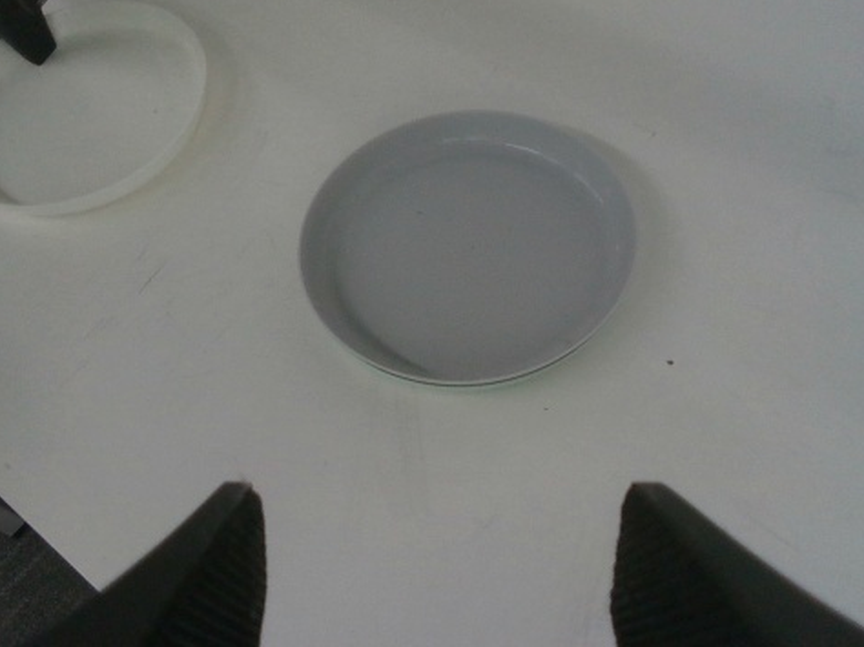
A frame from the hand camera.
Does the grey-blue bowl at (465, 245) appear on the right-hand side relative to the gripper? yes
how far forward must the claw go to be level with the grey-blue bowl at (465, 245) about 35.5 centimeters
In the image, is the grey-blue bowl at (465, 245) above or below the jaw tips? above
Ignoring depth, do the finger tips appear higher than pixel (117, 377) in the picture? no
